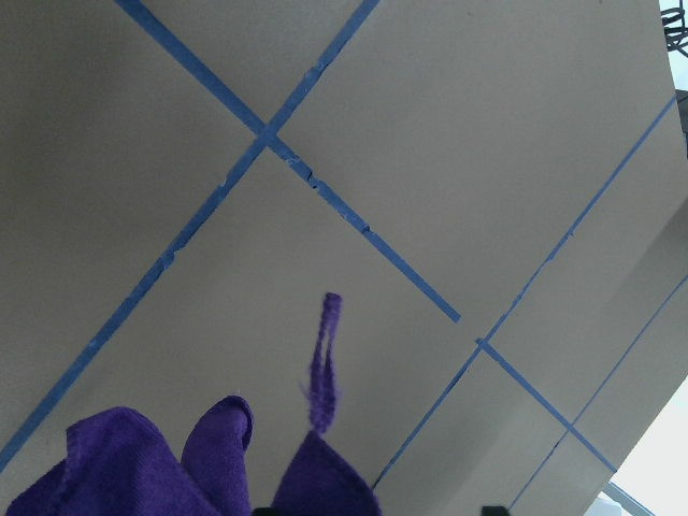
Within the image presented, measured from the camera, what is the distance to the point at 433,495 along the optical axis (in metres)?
0.706

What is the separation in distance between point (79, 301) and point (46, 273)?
0.028 m

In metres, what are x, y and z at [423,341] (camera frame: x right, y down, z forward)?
(0.086, 0.088, 0.549)

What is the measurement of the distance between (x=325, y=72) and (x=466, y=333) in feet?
1.172

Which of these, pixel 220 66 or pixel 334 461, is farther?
pixel 220 66

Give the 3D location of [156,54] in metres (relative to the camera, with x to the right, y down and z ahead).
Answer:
(-0.110, -0.121, 0.293)

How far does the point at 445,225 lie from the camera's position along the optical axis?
0.493 metres

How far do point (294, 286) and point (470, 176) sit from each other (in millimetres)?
205

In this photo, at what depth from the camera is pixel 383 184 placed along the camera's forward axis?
0.428 m

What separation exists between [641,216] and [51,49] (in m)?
0.741

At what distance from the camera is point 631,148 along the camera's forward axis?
2.072 feet

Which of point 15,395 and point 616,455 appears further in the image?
point 616,455

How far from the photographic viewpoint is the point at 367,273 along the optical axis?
46.1 cm

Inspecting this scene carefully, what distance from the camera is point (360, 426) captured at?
1.799 ft

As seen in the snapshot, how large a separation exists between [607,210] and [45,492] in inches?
26.61

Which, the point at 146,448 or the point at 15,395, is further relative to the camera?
the point at 15,395

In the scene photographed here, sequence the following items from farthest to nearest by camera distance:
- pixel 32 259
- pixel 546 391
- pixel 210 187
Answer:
pixel 546 391 > pixel 210 187 > pixel 32 259

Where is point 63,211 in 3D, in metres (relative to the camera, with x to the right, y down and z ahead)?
(-0.168, -0.030, 0.299)

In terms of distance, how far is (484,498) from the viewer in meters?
0.807

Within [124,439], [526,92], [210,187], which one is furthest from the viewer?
[526,92]

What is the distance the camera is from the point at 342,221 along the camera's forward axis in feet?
1.379

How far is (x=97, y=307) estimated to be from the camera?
0.334 meters

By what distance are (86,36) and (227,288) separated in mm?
190
